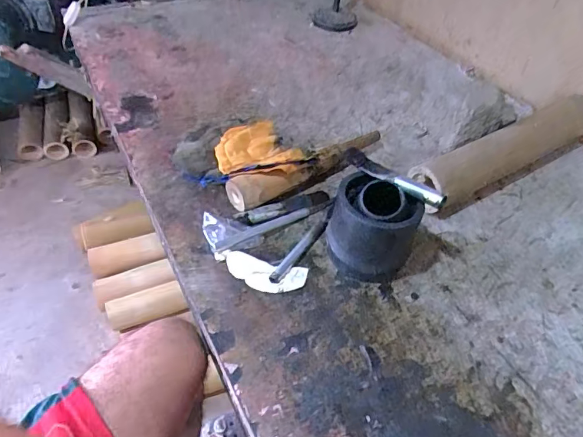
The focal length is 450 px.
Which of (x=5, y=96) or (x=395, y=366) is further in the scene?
(x=5, y=96)

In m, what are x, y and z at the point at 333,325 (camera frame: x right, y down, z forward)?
(0.049, 0.125, 0.520)

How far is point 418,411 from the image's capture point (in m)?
0.462

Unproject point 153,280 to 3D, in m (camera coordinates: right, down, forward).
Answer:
(-0.322, 0.144, 1.046)

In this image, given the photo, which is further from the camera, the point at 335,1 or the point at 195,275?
the point at 335,1

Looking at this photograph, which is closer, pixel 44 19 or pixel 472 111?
pixel 472 111

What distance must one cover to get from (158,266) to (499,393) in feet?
2.640

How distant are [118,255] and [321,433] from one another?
0.810m

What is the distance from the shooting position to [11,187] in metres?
1.362

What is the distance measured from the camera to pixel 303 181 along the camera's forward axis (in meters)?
0.657

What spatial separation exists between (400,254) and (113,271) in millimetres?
775

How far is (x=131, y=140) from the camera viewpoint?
0.732 meters

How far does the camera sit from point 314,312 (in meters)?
0.532

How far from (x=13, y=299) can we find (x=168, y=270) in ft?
1.394

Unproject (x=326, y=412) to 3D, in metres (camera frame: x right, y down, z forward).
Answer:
(0.036, 0.197, 0.453)

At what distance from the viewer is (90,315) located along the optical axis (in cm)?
111.7

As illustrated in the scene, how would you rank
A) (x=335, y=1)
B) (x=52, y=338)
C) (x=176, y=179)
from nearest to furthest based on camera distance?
(x=176, y=179), (x=52, y=338), (x=335, y=1)

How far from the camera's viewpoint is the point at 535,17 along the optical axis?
0.834 metres

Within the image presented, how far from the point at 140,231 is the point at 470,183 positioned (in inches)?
31.92

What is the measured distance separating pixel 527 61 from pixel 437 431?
29.41 inches

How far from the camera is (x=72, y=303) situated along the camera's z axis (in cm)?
113.6

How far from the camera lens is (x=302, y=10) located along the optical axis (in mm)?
1243

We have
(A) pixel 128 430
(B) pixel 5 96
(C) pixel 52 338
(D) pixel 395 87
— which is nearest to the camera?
(A) pixel 128 430
